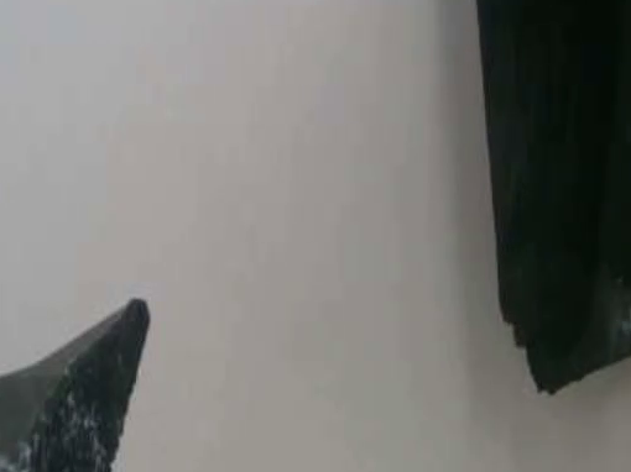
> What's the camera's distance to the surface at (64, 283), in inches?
16 inches
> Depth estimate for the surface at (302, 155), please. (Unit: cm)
40 centimetres
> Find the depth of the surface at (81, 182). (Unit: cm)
41 centimetres
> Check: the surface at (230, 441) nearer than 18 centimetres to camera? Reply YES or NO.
NO
